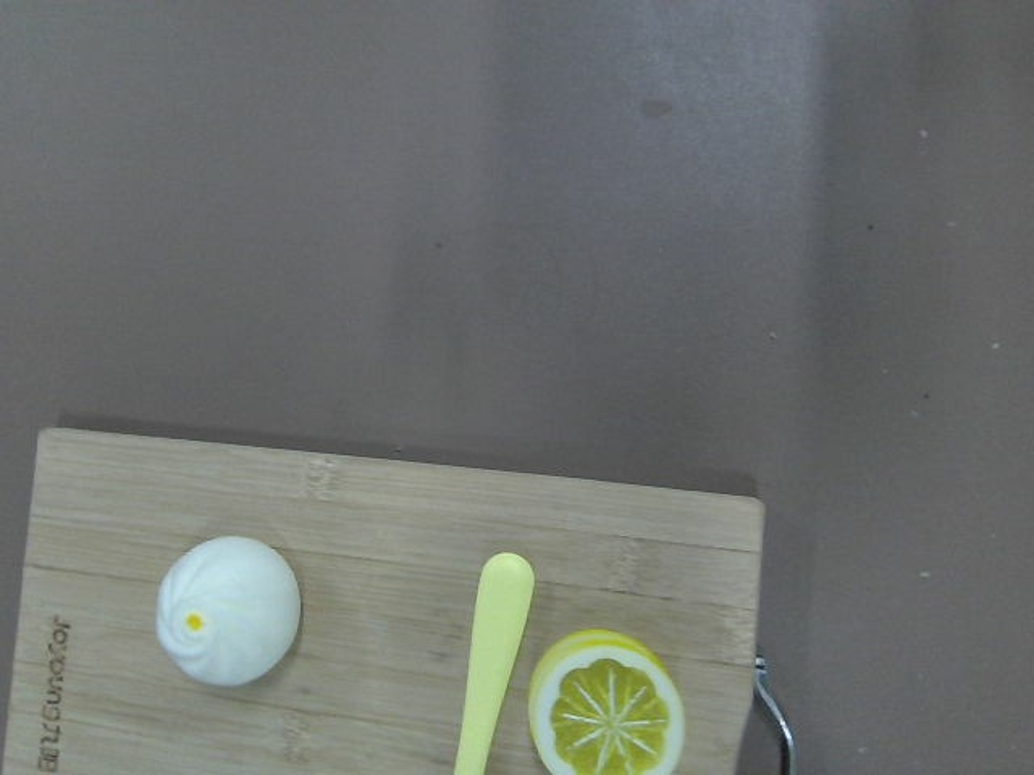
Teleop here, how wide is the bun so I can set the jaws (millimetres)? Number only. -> 57
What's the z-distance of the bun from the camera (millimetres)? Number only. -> 294
